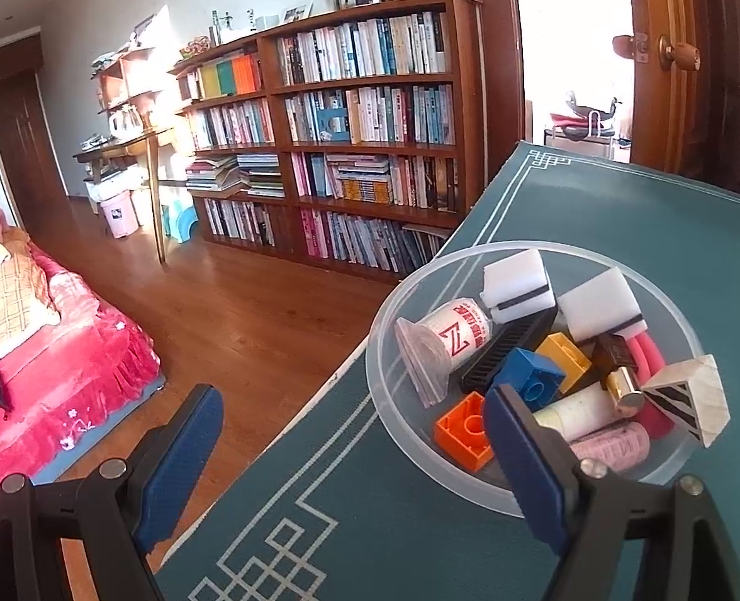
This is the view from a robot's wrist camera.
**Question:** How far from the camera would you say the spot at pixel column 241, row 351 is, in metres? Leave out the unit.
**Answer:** 1.34

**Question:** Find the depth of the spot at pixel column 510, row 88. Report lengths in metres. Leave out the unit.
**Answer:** 1.11

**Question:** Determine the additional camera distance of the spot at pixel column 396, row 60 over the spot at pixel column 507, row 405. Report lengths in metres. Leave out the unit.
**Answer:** 1.01

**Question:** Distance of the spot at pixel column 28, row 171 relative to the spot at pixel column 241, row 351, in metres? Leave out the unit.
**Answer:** 4.40

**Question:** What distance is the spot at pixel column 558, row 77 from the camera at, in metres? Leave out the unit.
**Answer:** 2.32

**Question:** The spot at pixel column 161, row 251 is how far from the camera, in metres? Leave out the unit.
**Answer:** 1.98

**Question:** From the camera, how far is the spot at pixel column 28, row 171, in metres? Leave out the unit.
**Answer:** 3.10

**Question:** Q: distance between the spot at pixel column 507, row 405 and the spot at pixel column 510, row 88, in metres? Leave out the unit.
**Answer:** 1.33

